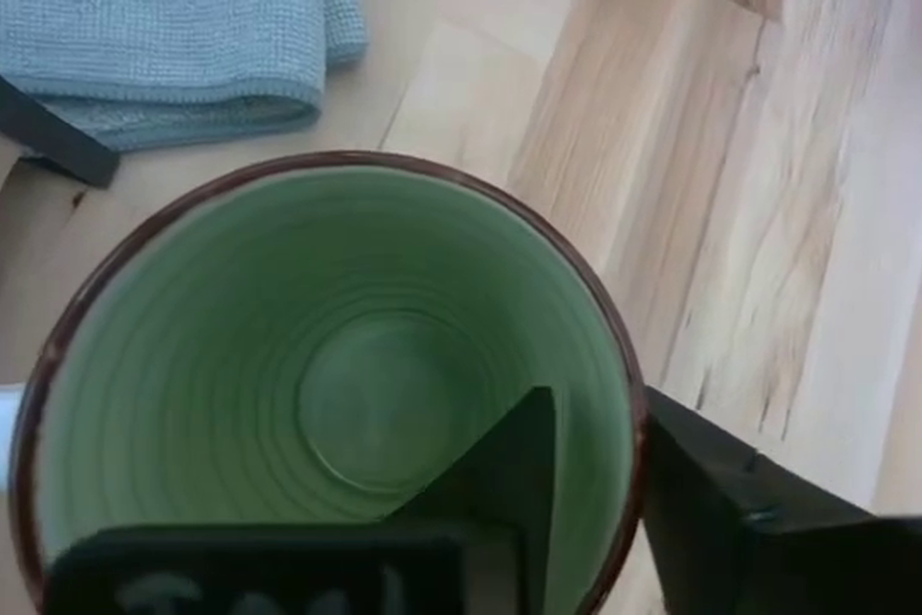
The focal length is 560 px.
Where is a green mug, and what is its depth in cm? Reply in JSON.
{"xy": [320, 322], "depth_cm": 14.3}
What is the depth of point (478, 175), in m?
0.196
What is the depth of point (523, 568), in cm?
6.7
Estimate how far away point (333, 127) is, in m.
0.187
